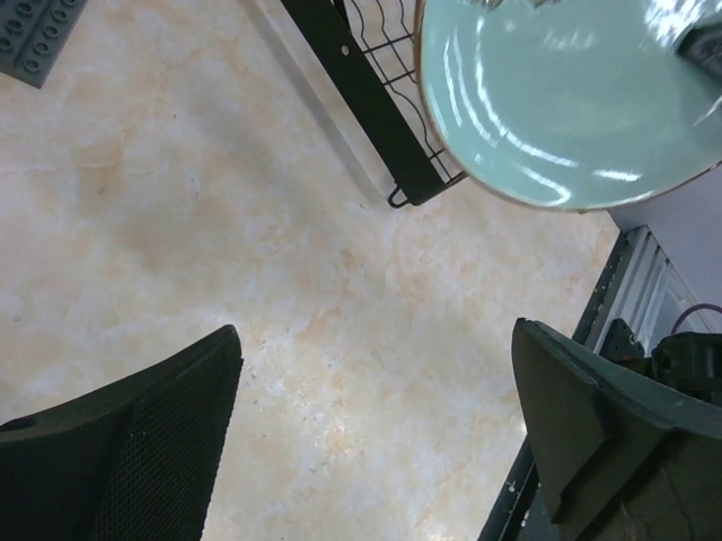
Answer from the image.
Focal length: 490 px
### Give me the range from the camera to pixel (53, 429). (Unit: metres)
0.075m.

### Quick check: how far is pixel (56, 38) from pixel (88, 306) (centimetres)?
It comes to 19.5cm.

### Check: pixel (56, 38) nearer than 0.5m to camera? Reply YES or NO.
YES

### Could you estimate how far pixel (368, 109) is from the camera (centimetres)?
Somewhere near 45.0cm.

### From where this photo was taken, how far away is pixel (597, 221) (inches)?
Its depth is about 27.9in.

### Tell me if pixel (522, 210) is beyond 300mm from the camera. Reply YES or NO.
YES

